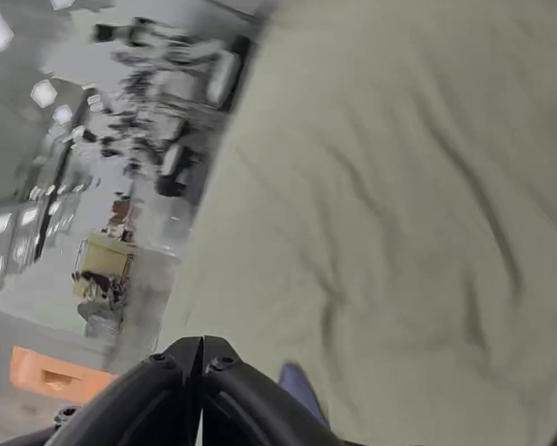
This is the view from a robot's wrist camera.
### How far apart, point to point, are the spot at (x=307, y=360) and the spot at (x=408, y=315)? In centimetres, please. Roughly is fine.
15 cm

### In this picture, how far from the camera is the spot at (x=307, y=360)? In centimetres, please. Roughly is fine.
38 cm

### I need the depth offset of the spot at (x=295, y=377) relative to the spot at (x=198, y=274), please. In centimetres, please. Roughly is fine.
-46 cm

